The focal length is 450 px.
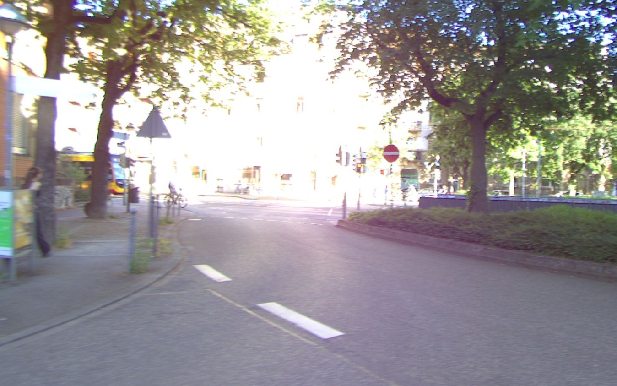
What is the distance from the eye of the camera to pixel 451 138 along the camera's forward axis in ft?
57.8

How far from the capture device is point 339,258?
354 inches

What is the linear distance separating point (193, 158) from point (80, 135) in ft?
59.4

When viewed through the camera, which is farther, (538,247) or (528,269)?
(538,247)

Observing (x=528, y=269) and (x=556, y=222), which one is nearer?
(x=528, y=269)

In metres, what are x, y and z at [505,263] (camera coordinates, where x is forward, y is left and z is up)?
(8.95, -3.99, -1.37)

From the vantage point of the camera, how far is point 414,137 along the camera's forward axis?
54.9 metres

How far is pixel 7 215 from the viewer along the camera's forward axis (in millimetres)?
6317

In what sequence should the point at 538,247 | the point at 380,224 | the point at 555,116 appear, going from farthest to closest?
the point at 555,116 > the point at 380,224 > the point at 538,247

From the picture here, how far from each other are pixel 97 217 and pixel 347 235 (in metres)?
8.20

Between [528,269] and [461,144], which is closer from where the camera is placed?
[528,269]

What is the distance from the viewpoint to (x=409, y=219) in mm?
12856

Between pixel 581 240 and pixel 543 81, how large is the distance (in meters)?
6.80

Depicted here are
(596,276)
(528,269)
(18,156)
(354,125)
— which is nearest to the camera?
(596,276)

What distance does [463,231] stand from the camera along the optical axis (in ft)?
36.1

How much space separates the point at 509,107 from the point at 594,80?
3.40 metres

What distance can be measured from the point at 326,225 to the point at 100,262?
32.0 feet

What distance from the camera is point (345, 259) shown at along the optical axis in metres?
8.82

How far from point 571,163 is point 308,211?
1260 inches

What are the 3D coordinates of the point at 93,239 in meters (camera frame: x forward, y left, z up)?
(10.90, 5.04, -1.04)

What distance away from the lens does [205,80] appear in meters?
20.1

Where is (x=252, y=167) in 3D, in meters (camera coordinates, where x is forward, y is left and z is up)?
(57.61, 7.07, 3.17)

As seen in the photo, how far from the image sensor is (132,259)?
24.0 ft
